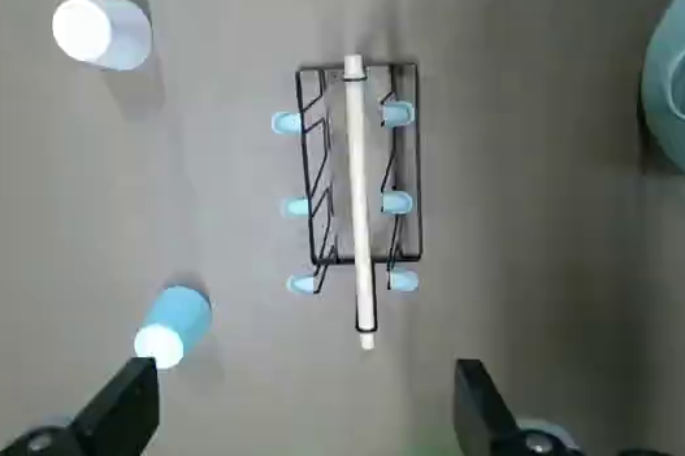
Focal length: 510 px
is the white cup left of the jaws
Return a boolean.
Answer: True
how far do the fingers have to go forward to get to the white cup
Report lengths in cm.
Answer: 33.7 cm
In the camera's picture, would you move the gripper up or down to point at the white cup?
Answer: Up
